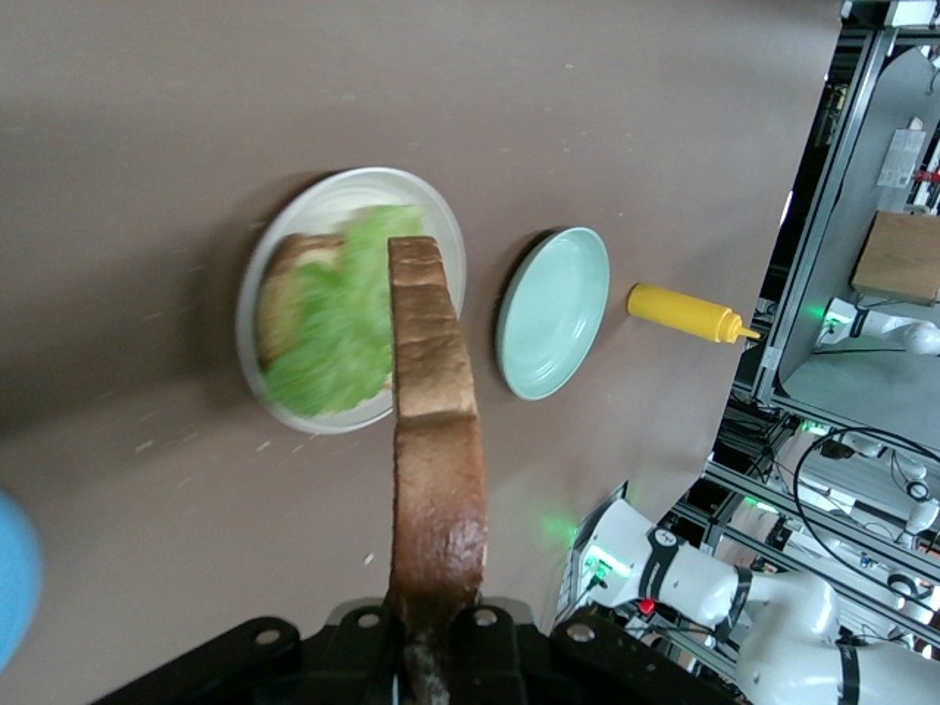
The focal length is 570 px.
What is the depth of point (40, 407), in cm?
30.1
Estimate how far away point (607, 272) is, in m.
0.693
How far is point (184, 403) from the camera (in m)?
0.363
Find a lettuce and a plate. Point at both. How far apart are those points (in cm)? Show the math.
Lettuce: at (338, 366), depth ≈ 40.9 cm
Plate: at (555, 294), depth ≈ 65.6 cm
Difference across the image ≈ 20.7 cm
Depth difference = 65.6 - 40.9 = 24.7 cm
Distance = √(difference across the image² + depth difference²) = √(20.7² + 24.7²) = 32.2 cm
